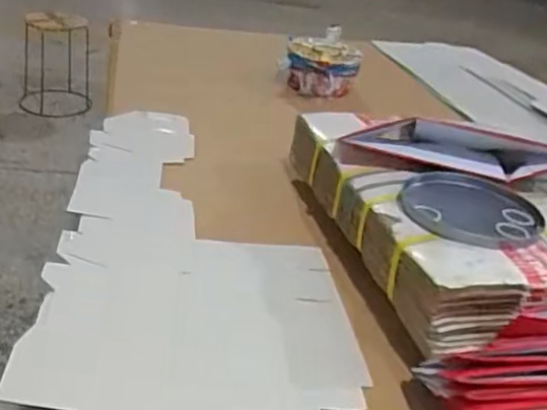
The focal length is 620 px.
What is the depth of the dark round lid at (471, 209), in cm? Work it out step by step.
Opposite edges: (399, 192), (544, 229)
Physical span ≈ 19.1 cm
Apparent span = √((544 - 399)² + (229 - 192)²) = 150 px
Depth = focal length · physical span / apparent span = 620 · 19.1 / 150 = 78.9 cm
